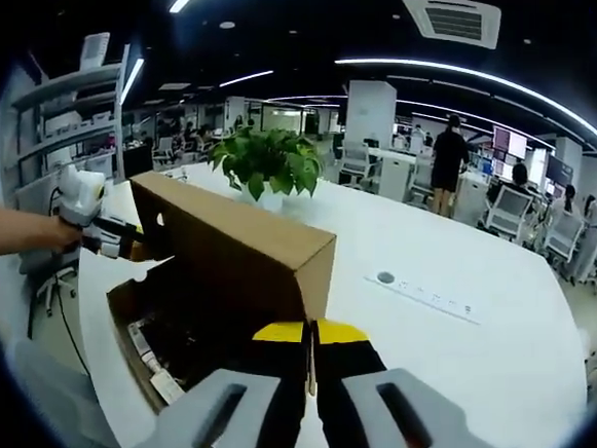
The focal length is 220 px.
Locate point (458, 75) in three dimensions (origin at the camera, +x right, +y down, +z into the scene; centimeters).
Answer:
(320.6, -305.3, 268.6)

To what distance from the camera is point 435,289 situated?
0.407 m

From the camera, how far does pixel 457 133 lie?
191.9 centimetres

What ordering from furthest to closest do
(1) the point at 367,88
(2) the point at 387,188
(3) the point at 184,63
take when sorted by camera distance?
(1) the point at 367,88, (3) the point at 184,63, (2) the point at 387,188

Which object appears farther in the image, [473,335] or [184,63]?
[184,63]

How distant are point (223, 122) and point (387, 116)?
474.4 centimetres

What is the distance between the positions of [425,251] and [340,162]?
10.331 feet

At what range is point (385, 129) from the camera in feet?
15.959

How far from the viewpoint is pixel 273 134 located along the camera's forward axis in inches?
23.17

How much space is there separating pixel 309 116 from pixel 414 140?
292.9cm

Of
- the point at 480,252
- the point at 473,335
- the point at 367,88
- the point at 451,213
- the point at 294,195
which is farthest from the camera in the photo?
the point at 367,88

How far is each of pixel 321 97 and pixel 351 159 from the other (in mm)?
3339

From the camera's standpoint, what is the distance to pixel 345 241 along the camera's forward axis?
59.5 centimetres

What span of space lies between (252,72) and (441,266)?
5968mm

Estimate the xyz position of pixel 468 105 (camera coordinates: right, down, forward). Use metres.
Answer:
(4.382, -3.139, 3.706)

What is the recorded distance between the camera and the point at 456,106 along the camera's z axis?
394.1cm

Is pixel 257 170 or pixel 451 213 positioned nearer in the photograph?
pixel 257 170

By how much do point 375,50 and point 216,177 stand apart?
3.903 m

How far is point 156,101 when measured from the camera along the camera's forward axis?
4.650 m

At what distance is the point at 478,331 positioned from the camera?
10.91 inches

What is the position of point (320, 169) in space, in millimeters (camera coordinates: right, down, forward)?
(71, -183, 701)

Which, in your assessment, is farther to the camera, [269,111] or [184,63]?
[269,111]

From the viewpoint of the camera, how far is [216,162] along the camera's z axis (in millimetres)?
643
